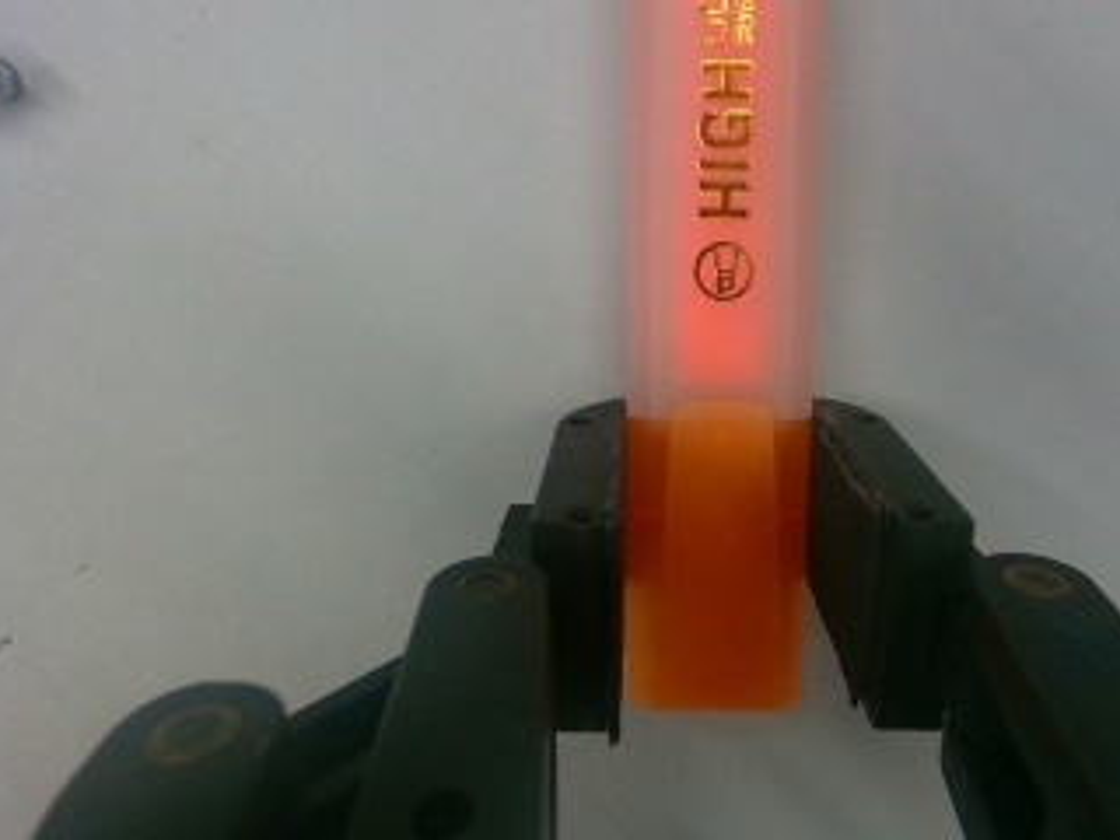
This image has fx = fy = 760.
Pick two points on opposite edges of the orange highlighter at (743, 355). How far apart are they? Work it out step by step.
Actual size ~ 2.1 cm
Edge pixels: (628, 355), (810, 355)
Size in the image = 810 - 628 = 182 px
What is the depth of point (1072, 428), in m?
0.110
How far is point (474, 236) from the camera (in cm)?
10.7
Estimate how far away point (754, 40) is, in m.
0.080
